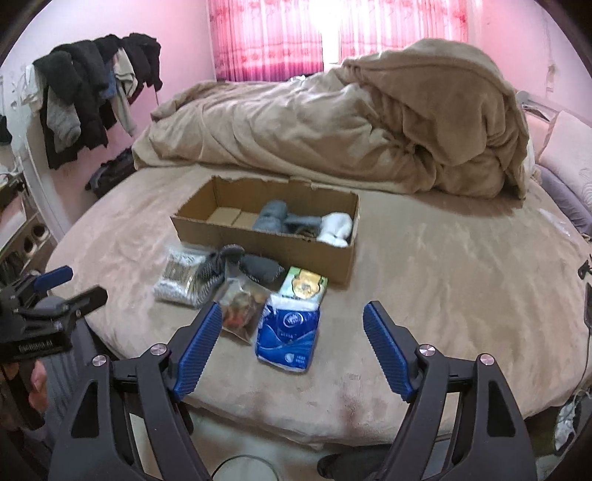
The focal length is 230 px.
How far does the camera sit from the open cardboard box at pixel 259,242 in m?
It's about 0.270 meters away.

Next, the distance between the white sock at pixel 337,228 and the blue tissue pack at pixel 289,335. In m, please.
Approximately 0.160 meters.

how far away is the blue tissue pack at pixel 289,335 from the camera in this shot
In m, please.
It's roughly 0.213 meters from the lens.

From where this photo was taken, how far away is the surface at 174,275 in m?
About 0.268 meters.

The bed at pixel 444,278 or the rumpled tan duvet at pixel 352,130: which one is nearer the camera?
The bed, by the look of it.

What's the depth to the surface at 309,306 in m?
Looks like 0.221 meters.

